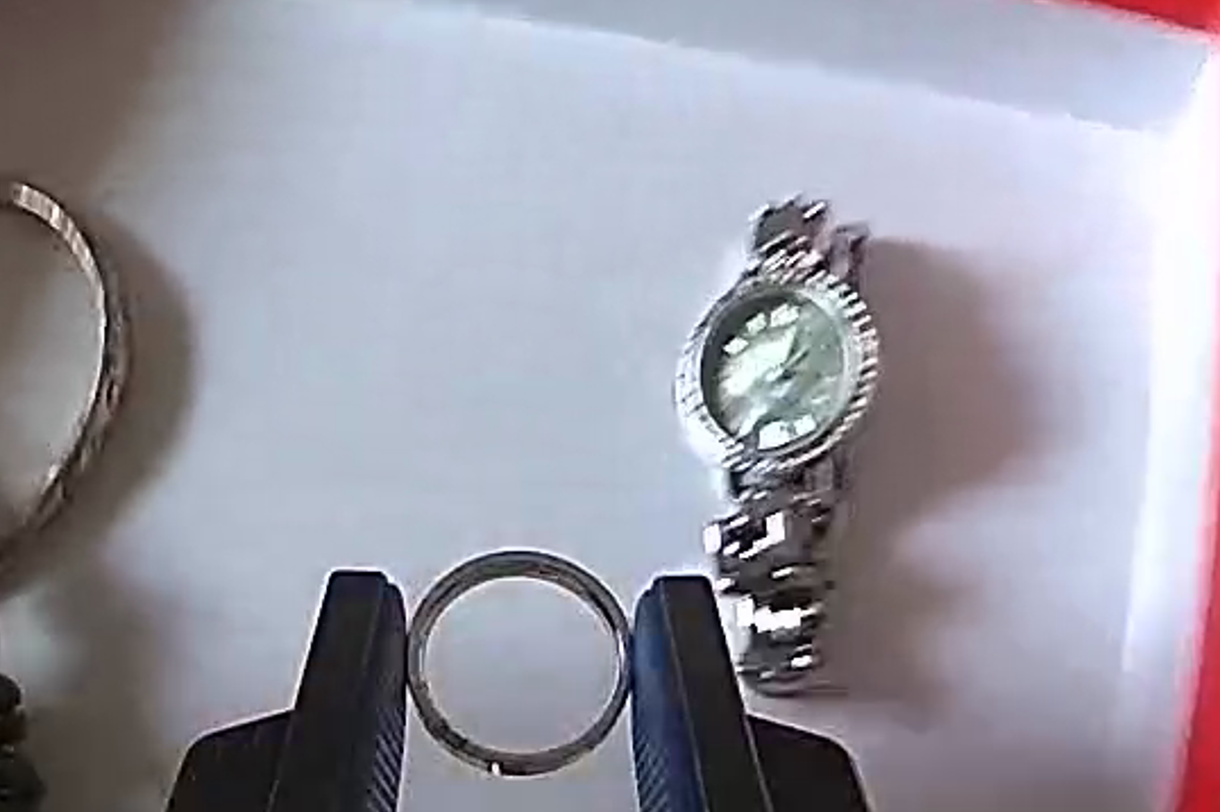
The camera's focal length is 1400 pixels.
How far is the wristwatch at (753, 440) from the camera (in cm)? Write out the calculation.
Physical span ≈ 1.9 cm
Edge pixels: (687, 429), (848, 456)
Apparent span = √((848 - 687)² + (456 - 429)²) = 163 px
Distance = focal length · physical span / apparent span = 1400 · 1.9 / 163 = 16.3 cm
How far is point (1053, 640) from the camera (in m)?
0.143
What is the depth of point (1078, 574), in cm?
14.6
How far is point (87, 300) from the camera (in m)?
0.183
